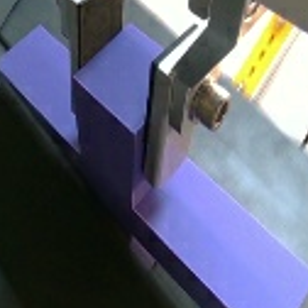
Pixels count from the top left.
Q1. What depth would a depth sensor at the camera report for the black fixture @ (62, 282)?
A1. 15.0 centimetres

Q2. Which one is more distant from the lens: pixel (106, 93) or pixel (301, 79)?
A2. Pixel (301, 79)

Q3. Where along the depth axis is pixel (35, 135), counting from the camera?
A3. 16.5 centimetres

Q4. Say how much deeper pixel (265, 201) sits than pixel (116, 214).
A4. 26.0 centimetres

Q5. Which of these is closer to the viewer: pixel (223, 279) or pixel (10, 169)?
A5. Pixel (223, 279)

